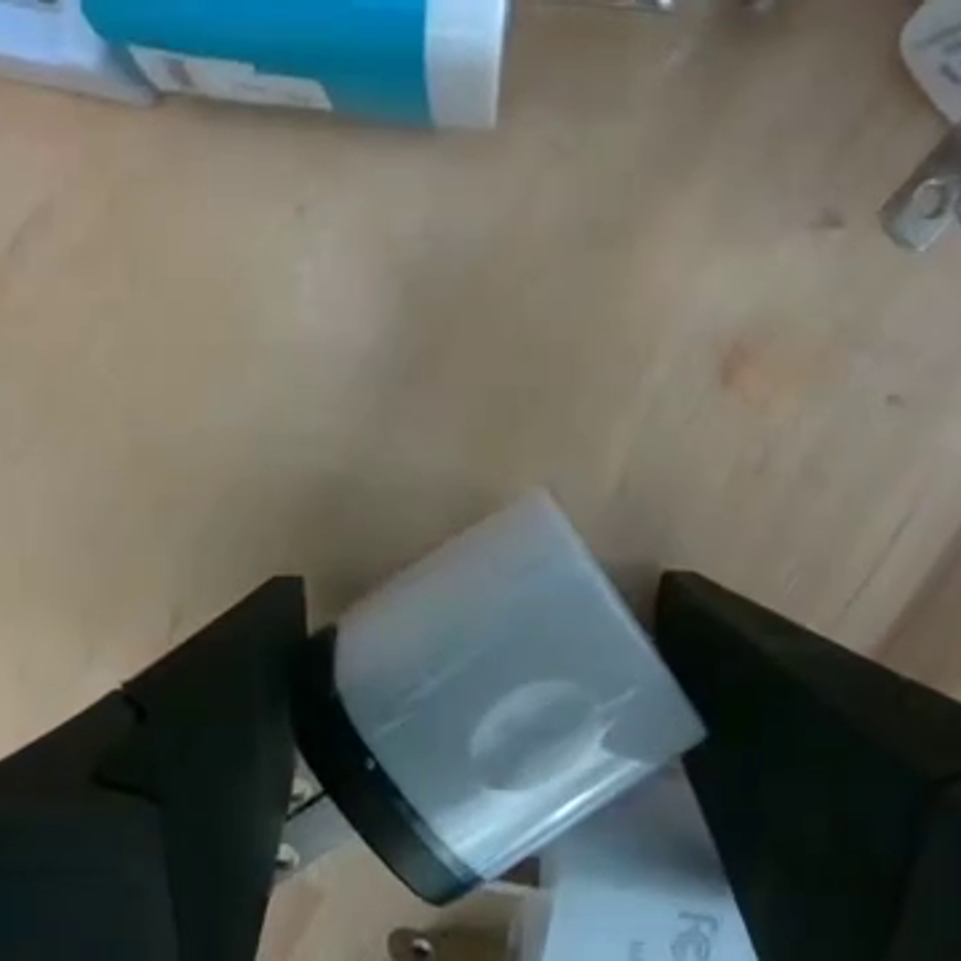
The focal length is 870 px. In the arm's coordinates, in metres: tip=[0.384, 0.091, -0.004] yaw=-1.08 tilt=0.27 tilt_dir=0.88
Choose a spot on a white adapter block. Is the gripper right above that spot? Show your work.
White adapter block: pixel (505, 700)
Where the gripper would land: (500, 619)
Gap right in the image ≈ 0.000 m
Gap up in the image ≈ -0.001 m
Image right, in the arm's axes = (cos(yaw), sin(yaw)) = (cos(-1.08), sin(-1.08)) = (0.471, -0.882)
Image up, in the arm's axes = (-sin(yaw), cos(yaw)) = (0.882, 0.471)
Move = gap right × image right + gap up × image up = 0.000 × (0.471, -0.882) + (-0.001) × (0.882, 0.471) = (-0.001, 0.000) m
New position = tip + move = (0.384, 0.091) + (-0.001, 0.000) = (0.383, 0.091) m
Length of the move = √((-0.001)² + 0.000²) = 0.001 m
Lined up (within 0.02 m)? 0.001 < 0.02, so yes
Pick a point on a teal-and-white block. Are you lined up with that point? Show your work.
Teal-and-white block: pixel (302, 54)
Where the gripper would land: (500, 619)
Gap right in the image ≈ -0.019 m
Gap up in the image ≈ 0.061 m
Image right, in the arm's axes = (cos(yaw), sin(yaw)) = (cos(-1.08), sin(-1.08)) = (0.471, -0.882)
Image up, in the arm's axes = (-sin(yaw), cos(yaw)) = (0.882, 0.471)
Move = gap right × image right + gap up × image up = -0.019 × (0.471, -0.882) + 0.061 × (0.882, 0.471) = (0.045, 0.045) m
New position = tip + move = (0.384, 0.091) + (0.045, 0.045) = (0.429, 0.136) m
Length of the move = √(0.045² + 0.045²) = 0.064 m
Lined up (within 0.02 m)? 0.064 ≥ 0.02, so no
